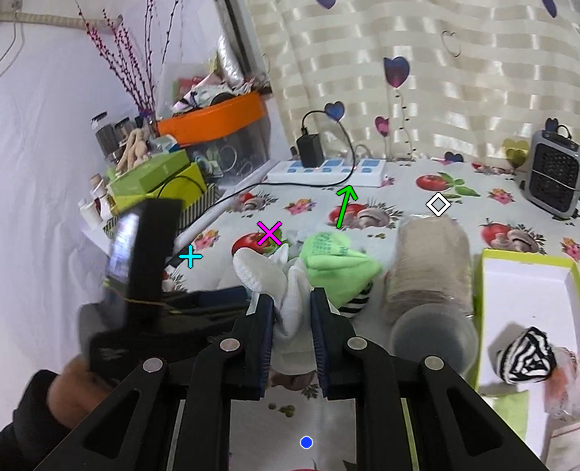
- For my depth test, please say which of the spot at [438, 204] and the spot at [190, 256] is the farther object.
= spot at [190, 256]
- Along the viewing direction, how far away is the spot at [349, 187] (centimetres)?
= 47.1
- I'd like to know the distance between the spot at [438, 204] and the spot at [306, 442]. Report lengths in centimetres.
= 37.8
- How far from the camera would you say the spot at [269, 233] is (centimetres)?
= 41.3
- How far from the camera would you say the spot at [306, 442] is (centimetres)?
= 15.8
